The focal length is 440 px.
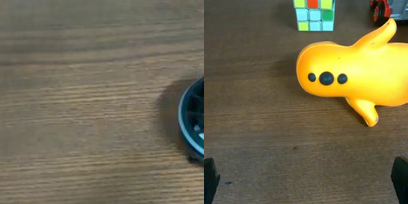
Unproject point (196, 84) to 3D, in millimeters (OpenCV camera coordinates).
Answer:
(48, -9, 217)

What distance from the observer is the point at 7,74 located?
0.264 meters

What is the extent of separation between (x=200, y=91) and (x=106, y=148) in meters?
0.057

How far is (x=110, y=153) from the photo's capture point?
0.744 feet

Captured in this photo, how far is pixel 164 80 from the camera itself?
0.249 metres

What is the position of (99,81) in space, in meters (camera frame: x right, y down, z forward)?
(-0.001, -0.012, 0.254)

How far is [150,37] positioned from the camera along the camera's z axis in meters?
0.268

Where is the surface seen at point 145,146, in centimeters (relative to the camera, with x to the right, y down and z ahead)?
(2.3, 2.3, 22.7)

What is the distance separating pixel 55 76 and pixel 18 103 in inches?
1.05

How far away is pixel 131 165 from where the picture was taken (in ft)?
0.728

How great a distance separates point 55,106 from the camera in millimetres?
248

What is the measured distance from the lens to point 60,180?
22.2 cm

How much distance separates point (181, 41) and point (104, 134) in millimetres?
78

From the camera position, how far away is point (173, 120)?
23.3 centimetres

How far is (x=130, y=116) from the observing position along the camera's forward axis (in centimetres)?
23.8

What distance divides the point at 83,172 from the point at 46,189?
0.020 m
